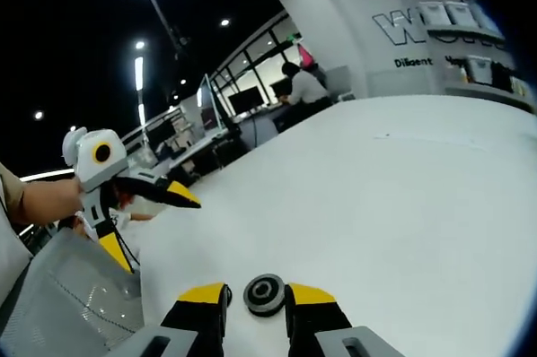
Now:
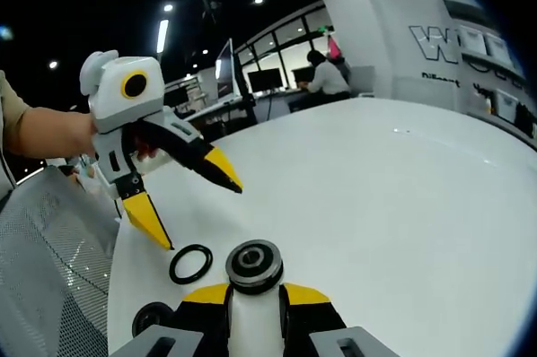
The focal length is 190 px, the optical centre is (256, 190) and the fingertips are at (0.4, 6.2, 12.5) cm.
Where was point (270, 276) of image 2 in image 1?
[278, 301]
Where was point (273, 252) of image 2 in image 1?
[278, 282]
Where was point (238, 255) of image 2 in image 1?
[252, 288]
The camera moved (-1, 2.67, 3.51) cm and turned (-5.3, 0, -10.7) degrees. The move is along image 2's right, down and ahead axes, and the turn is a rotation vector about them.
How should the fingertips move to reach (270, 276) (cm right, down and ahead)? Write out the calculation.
Match in image 1: (278, 301)
Lens distortion: too large to triangulate
Depth by eye ≈ 12.0 cm
Right of the camera ≈ 0.9 cm
Down from the camera ≈ 5.8 cm
Offset = (right, down, depth) - fingertips = (0.9, 5.8, 12.0) - (0.4, 6.2, 12.5) = (0.5, -0.4, -0.5) cm
If I closed now, would that point be between the fingertips? yes
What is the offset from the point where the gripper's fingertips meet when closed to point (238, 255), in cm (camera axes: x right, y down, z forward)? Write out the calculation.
Match in image 1: (252, 288)
Lens distortion: small
Corrected for the turn = (252, 288) rotated by (5.3, 0, 10.7) degrees = (236, 264)
Parallax in y = 264 - 255 = 9 px, too small to triangulate
Depth by eye ≈ 13.9 cm
Right of the camera ≈ -1.4 cm
Down from the camera ≈ 4.9 cm
Offset = (right, down, depth) - fingertips = (-1.4, 4.9, 13.9) - (0.4, 6.2, 12.5) = (-1.8, -1.3, 1.4) cm
If I closed now, would that point be between the fingertips? maybe
